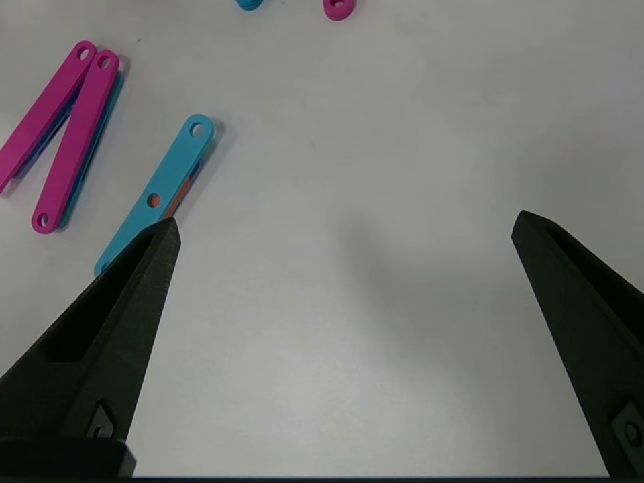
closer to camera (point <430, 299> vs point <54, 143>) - Point <430, 299>.
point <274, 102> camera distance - 10.5 inches.
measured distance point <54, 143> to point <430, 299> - 10.8 inches.
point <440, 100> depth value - 9.5 inches.
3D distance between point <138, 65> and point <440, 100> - 7.9 inches.
